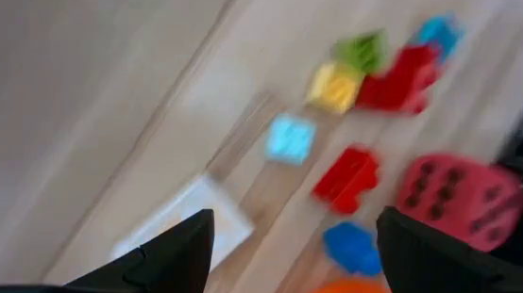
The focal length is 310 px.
Please give the horizontal and the vertical move that line up the jaws with the yellow block at [336, 82]. Report lengths in cm. No need to be exact. Answer: Jog 5 centimeters to the right and 3 centimeters up.
How far in front of the tool tip does the light-blue block at [293, 130] sit along the gripper's axis, ignoring sideways offset in cm? No need to be exact. Answer: Around 15 centimeters to go.
Would the yellow block at [336, 82] remain out ahead of the end effector after it moves 40 centimeters forward? Reply YES or NO. Answer: NO
